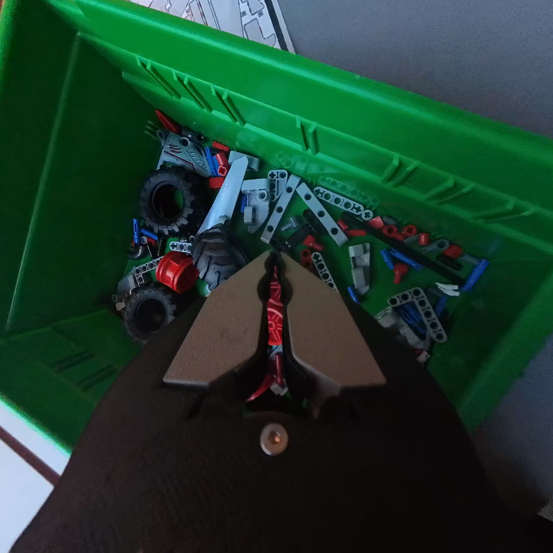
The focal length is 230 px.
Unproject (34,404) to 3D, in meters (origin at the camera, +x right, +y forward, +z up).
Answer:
(-0.141, 0.137, -0.074)

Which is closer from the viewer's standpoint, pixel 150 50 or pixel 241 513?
pixel 241 513

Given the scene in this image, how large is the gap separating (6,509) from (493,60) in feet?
2.262

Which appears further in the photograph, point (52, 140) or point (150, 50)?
point (52, 140)

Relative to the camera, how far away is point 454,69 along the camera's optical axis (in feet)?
0.500

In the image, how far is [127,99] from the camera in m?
0.158

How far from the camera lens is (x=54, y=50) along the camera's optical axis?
12.1cm

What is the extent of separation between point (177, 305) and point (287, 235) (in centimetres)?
10.5

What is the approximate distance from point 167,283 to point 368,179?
16.0 cm

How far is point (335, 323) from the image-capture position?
0.275 ft

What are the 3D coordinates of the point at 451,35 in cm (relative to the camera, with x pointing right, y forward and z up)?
(11.3, 15.1, 15.6)

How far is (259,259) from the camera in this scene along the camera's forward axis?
121 mm

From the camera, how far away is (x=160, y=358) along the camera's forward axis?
0.233 ft

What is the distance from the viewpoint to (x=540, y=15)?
5.50 inches

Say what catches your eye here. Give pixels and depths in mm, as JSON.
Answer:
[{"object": "bin", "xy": [329, 117], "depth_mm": 96}]

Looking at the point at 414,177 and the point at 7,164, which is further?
the point at 7,164

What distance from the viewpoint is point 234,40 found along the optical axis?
8.4cm

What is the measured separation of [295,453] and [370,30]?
243mm
